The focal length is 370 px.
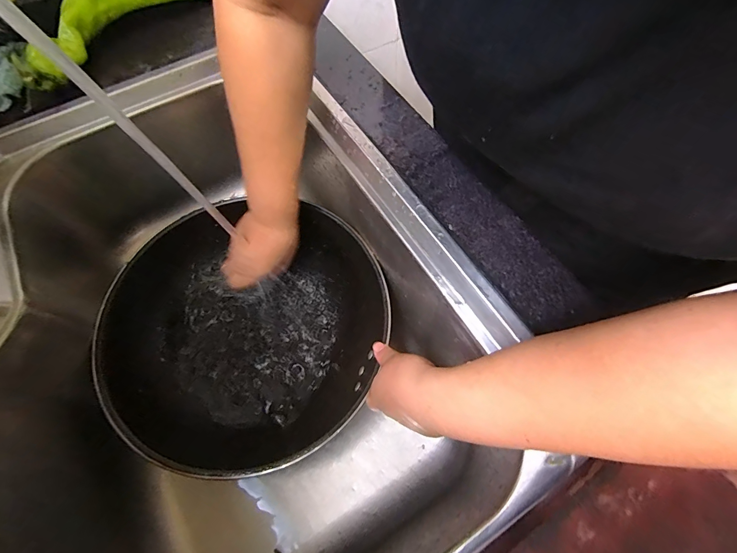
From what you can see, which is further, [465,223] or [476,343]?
[465,223]

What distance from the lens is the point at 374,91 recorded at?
0.411 m

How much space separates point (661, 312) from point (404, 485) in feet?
1.011

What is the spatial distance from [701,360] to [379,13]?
80.5 cm

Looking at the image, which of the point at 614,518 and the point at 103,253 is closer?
the point at 614,518

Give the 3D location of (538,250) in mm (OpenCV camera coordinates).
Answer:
(146, -22, 317)

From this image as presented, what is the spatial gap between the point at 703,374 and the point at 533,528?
12.0cm

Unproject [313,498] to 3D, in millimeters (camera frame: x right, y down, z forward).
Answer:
(-60, 242, 402)

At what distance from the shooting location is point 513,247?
0.319 m

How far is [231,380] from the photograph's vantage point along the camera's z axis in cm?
44.9

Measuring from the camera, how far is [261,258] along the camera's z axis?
0.431 meters

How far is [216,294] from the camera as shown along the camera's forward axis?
49.5 centimetres

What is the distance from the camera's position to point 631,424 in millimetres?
188

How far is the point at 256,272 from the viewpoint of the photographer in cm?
44.4

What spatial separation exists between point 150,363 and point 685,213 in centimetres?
51.2

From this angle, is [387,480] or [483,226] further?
[387,480]

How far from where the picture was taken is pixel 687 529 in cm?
20.4

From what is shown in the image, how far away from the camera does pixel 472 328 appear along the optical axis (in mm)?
299

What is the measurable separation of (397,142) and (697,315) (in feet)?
0.929

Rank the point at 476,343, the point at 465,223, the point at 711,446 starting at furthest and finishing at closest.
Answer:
the point at 465,223
the point at 476,343
the point at 711,446

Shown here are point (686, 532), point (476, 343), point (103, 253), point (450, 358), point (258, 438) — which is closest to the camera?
point (686, 532)

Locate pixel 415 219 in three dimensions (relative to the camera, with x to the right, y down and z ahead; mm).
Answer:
(42, -51, 331)

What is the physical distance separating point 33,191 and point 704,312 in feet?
1.900
